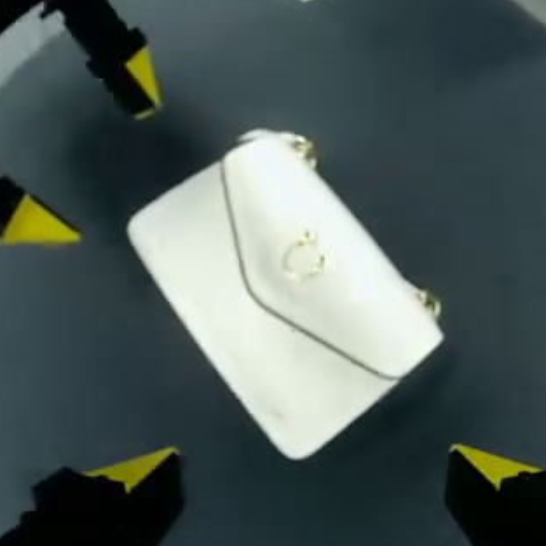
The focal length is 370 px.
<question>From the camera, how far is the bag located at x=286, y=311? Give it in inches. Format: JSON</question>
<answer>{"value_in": 8.9}</answer>
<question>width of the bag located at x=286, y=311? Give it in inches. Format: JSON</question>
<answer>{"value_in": 5.1}</answer>
